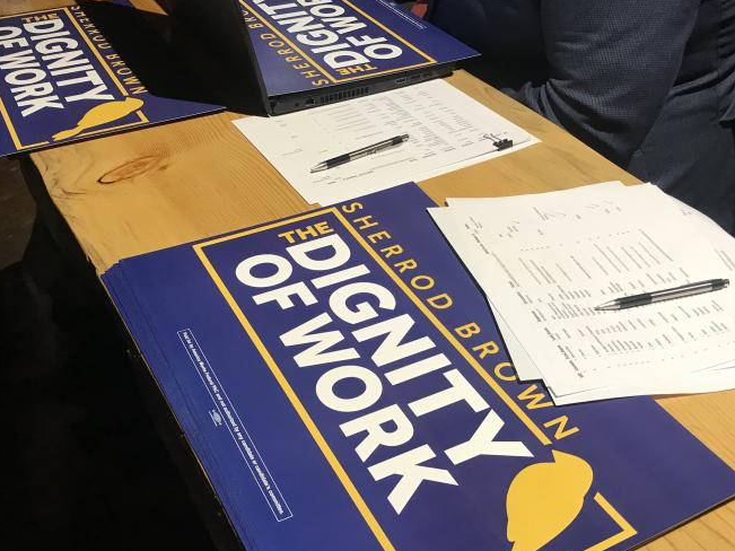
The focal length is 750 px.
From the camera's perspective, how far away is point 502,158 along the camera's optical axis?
938 mm

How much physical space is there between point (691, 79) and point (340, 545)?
3.00 ft

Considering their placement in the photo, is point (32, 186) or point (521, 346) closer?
point (521, 346)

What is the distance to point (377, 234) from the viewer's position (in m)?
0.81

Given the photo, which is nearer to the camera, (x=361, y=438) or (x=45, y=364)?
(x=361, y=438)

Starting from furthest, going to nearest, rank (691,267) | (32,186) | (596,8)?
(32,186) → (596,8) → (691,267)

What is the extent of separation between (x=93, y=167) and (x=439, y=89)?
50 centimetres

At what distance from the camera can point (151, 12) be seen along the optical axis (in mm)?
1309

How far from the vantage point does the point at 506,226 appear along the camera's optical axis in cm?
81

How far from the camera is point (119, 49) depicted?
117cm

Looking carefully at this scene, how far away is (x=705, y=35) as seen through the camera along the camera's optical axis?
1.06 metres

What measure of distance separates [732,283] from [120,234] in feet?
2.06

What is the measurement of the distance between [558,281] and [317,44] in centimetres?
63

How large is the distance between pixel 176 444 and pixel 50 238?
1487 millimetres

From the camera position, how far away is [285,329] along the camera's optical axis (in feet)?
2.23

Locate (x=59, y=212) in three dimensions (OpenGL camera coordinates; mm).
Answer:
(-355, 72, -864)

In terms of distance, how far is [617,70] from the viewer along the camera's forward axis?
39.3 inches

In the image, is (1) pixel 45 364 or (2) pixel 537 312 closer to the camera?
(2) pixel 537 312

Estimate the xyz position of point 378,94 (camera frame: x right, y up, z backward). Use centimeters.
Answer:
(2, 26, -108)

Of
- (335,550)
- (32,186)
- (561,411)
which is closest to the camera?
(335,550)

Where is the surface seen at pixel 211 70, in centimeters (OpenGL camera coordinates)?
(-23, 31, -113)

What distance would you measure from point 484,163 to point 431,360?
1.19 feet

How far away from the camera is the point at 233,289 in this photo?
0.73 meters
